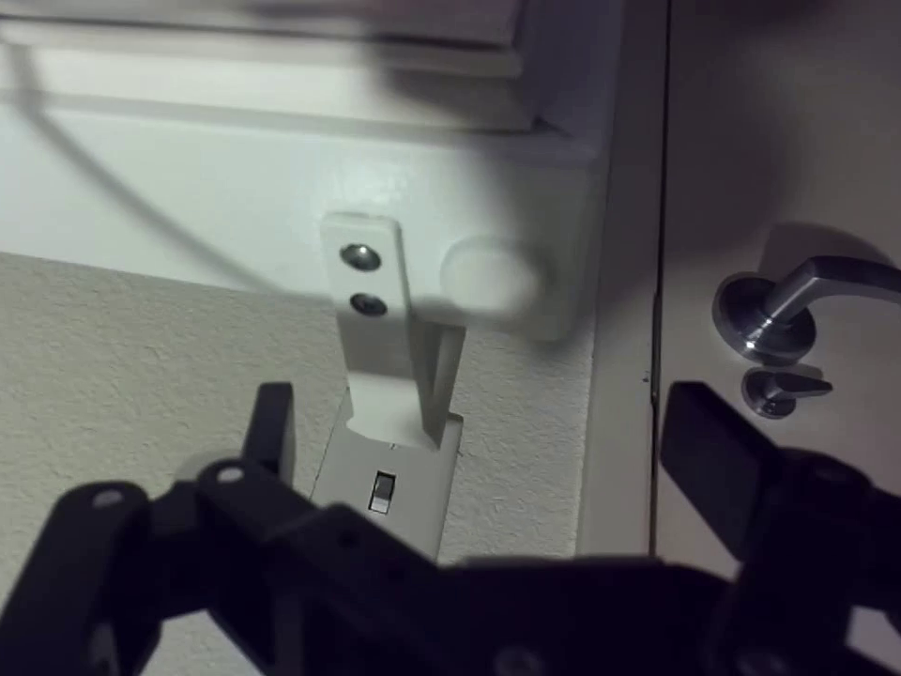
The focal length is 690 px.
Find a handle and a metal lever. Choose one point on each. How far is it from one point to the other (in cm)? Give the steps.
Handle: pixel (832, 275), depth ~ 44.6 cm
Metal lever: pixel (773, 388), depth ~ 45.3 cm
Gap in the image plane ~ 8.1 cm
Depth gap = 45.3 - 44.6 = 0.7 cm
Total distance = sqrt(gap in the image plane**2 + depth gap**2) = sqrt(8.1**2 + 0.7**2) = 8.1 cm
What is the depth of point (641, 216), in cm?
54.4
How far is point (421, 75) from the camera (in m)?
0.142
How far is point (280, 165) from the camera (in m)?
0.164
